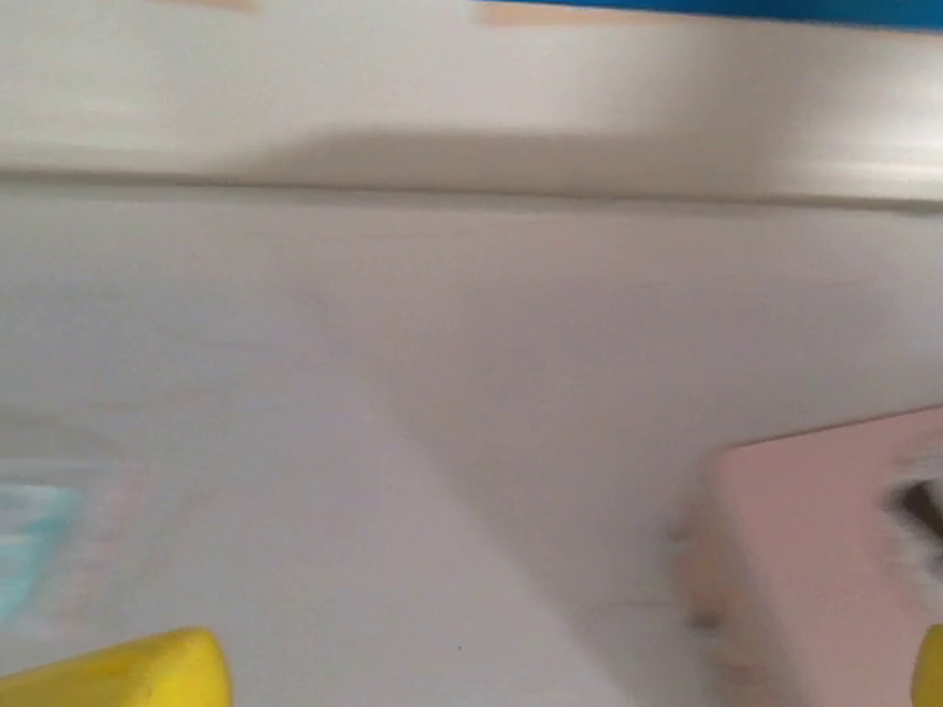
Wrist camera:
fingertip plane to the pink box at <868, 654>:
13.3 centimeters
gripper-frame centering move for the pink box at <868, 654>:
right by 11.6 centimeters, down by 13.9 centimeters
